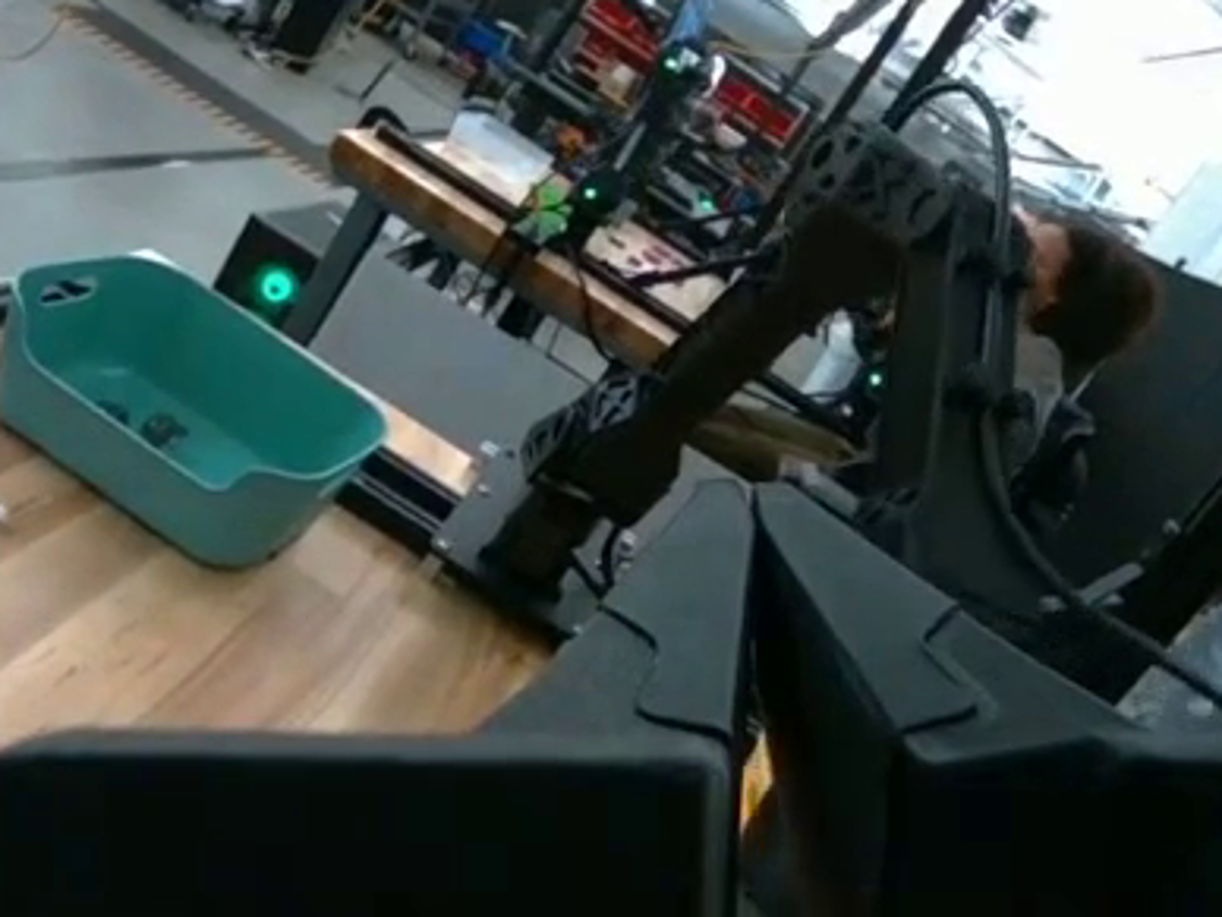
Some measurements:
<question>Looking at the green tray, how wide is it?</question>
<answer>Around 21.0 centimeters across.</answer>
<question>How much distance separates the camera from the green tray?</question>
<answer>Its depth is about 66.8 centimeters.</answer>
